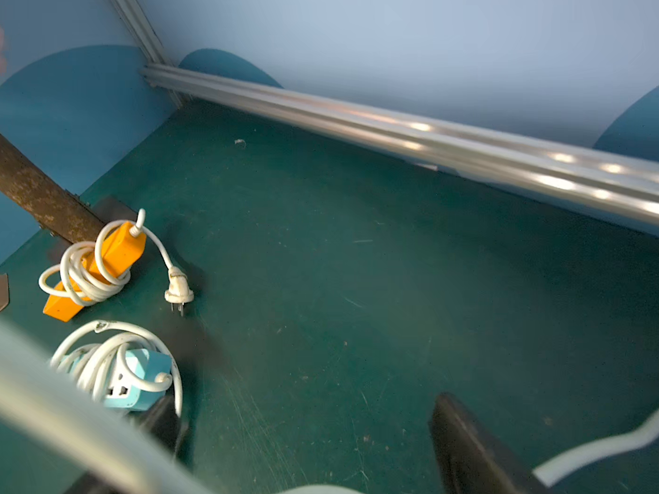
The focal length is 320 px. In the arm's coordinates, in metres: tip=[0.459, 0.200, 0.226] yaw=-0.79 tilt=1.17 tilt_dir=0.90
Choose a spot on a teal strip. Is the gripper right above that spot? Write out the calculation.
Teal strip: at (134, 379)
Spot straight below the gripper: (370, 486)
Gap right in the image ~ -0.203 m
Gap up in the image ~ 0.074 m
Image right, in the arm's axes = (cos(yaw), sin(yaw)) = (cos(-0.79), sin(-0.79)) = (0.704, -0.710)
Image up, in the arm's axes = (-sin(yaw), cos(yaw)) = (0.710, 0.704)
Move = gap right * image right + gap up * image up = -0.203 * (0.704, -0.710) + 0.074 * (0.710, 0.704) = (-0.090, 0.196) m
New position = tip + move = (0.459, 0.200) + (-0.090, 0.196) = (0.369, 0.396) m
Distance to move = sqrt((-0.090)**2 + 0.196**2) = 0.216 m
Lined up (within 0.02 m)? 0.216 >= 0.02, so no
